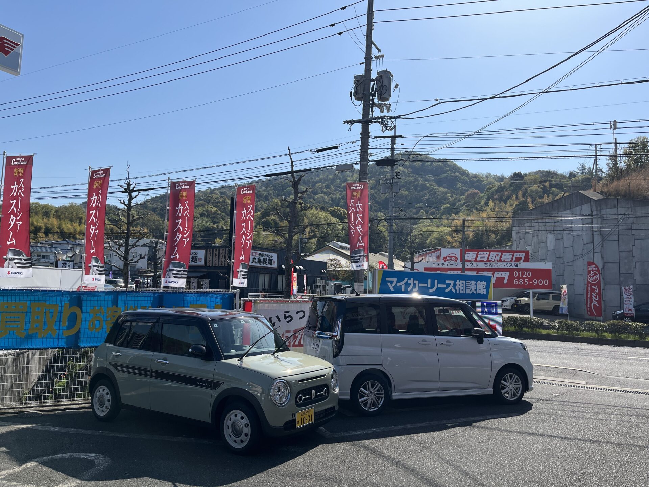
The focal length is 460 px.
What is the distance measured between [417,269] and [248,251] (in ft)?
97.5

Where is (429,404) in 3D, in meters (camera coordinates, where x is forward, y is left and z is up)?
(8.16, -1.86, -2.85)

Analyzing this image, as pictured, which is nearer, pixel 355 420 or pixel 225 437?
pixel 225 437

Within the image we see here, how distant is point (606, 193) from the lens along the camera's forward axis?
35.0m

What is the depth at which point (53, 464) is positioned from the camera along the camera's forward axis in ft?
16.9

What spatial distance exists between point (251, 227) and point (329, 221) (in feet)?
184

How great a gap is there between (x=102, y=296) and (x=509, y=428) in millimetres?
7267

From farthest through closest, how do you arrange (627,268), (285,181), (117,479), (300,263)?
(285,181) > (300,263) > (627,268) > (117,479)

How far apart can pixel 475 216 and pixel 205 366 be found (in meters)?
68.5

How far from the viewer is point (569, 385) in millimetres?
9836

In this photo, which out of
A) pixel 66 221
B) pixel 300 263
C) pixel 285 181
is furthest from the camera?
pixel 285 181

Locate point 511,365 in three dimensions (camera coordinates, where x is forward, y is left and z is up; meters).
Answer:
(7.98, -3.24, -2.12)

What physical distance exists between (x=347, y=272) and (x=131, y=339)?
5213cm

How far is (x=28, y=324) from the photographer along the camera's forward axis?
7.80 metres

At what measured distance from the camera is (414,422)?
6934 mm

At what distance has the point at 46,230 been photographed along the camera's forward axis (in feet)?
193

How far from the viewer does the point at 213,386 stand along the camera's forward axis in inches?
223

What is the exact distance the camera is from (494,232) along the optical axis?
236 ft

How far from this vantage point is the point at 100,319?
28.1 ft

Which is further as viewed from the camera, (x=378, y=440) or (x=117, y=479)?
(x=378, y=440)

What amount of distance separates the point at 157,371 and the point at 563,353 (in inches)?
558

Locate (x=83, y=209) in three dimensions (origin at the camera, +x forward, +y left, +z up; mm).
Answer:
(66125, 34482, 4871)

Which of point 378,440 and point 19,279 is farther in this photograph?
point 19,279
